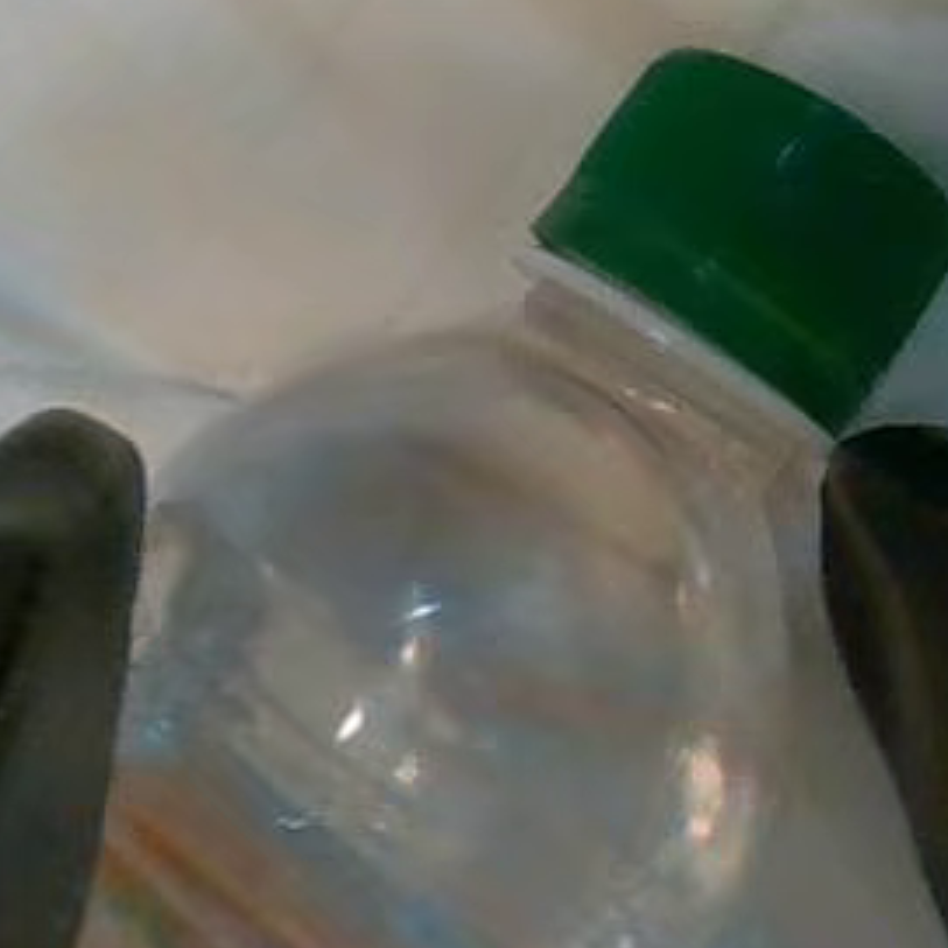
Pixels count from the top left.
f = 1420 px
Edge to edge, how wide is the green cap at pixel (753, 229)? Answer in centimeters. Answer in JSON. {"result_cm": 1.8}
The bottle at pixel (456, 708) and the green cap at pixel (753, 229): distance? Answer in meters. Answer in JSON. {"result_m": 0.040}
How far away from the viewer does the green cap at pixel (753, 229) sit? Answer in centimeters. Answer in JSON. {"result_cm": 9.3}
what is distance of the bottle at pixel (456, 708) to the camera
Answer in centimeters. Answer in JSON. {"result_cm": 10.3}
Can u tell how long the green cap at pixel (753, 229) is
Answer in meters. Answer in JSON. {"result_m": 0.026}
